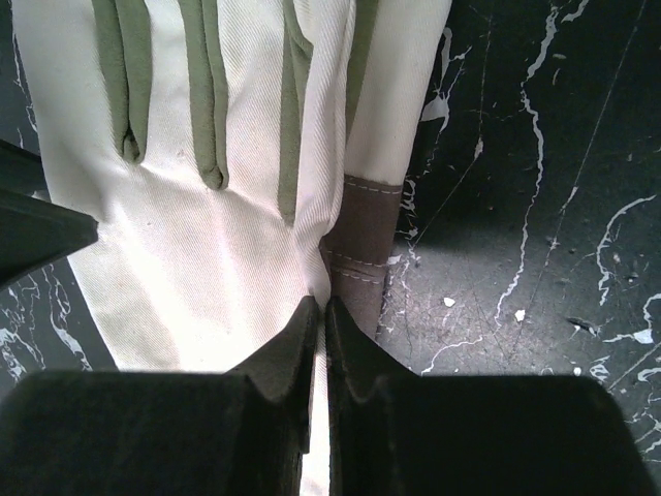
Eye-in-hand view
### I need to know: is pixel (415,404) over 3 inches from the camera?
Nope.

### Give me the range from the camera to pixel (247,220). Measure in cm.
The depth is 15.3 centimeters.

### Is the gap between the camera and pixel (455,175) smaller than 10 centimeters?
Nope.

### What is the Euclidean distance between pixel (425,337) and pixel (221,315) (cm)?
Just about 8.7 centimeters.

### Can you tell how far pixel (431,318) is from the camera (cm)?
About 16.9 centimeters.

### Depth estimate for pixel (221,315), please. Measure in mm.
Its depth is about 169 millimeters.

